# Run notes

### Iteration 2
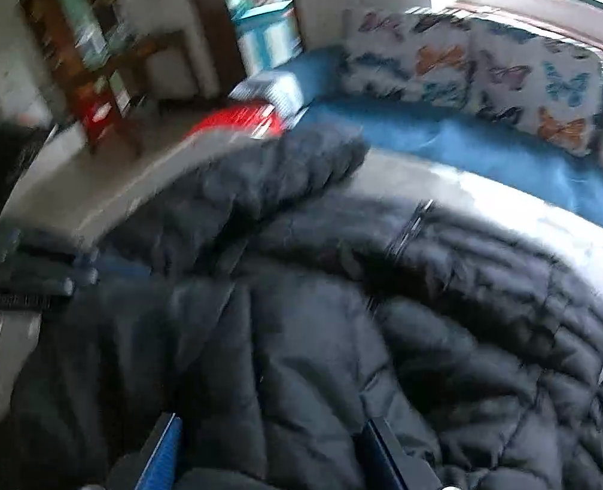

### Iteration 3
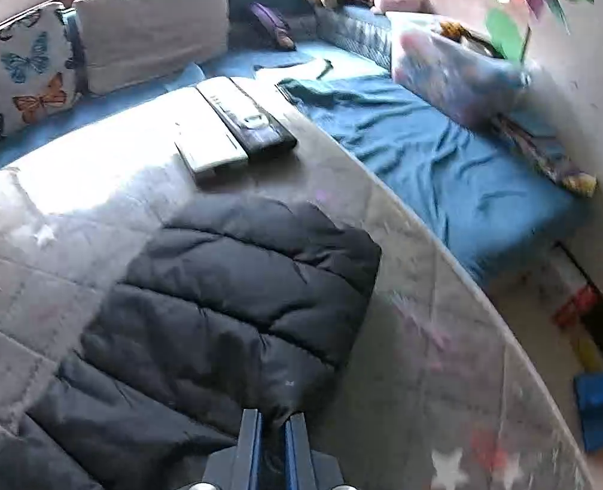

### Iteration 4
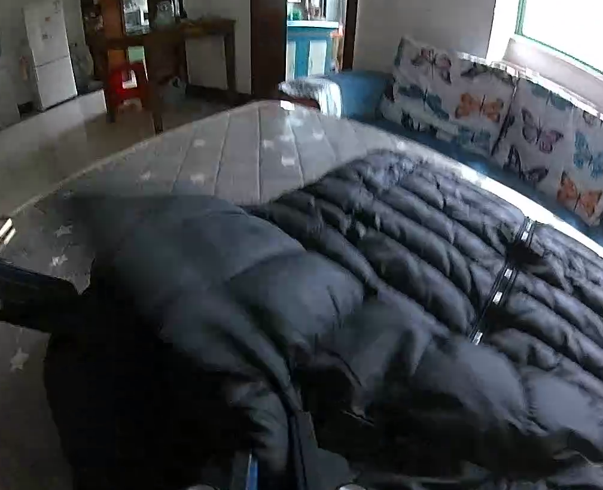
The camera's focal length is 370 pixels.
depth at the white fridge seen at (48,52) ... 9ft.
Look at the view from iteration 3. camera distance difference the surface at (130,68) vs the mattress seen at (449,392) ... 4ft.
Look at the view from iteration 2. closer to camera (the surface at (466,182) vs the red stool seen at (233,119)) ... The surface at (466,182).
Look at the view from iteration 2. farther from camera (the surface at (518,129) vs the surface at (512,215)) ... The surface at (518,129).
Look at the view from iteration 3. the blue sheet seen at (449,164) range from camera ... 3ft.
